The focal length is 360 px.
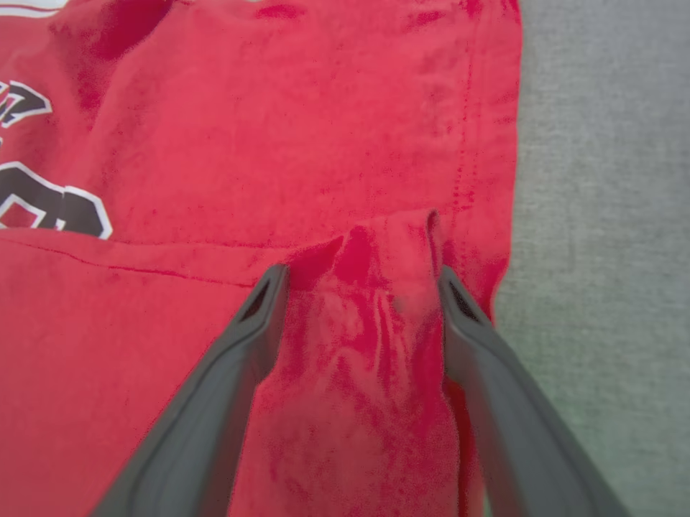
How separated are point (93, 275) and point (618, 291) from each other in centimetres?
17.3

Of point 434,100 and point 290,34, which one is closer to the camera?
point 434,100

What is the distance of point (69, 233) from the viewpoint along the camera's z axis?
0.139 meters

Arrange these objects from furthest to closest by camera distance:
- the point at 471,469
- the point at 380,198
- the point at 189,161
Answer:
1. the point at 189,161
2. the point at 380,198
3. the point at 471,469

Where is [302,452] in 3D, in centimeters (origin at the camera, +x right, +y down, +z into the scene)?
(-1.2, 5.4, 9.8)

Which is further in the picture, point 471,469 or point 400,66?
point 400,66

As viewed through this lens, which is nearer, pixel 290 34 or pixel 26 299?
pixel 26 299

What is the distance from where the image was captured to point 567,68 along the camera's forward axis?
0.424 ft

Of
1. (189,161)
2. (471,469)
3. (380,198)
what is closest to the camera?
(471,469)

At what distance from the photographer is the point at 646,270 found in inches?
3.87

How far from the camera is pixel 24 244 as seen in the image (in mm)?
139

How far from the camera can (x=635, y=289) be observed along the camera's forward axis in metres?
0.097

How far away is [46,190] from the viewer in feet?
0.506

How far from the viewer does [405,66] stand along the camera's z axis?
138 millimetres

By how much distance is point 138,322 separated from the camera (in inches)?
4.76

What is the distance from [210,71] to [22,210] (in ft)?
0.333

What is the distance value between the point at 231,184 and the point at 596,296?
0.419 feet

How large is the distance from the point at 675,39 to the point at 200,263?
0.650 ft

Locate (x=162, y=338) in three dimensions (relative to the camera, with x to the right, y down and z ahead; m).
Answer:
(-0.060, 0.026, 0.117)

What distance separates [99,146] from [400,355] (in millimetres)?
154

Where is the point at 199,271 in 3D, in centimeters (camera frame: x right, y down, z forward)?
(-5.0, 0.4, 12.3)

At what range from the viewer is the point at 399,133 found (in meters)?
0.128

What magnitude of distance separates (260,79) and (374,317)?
0.114m
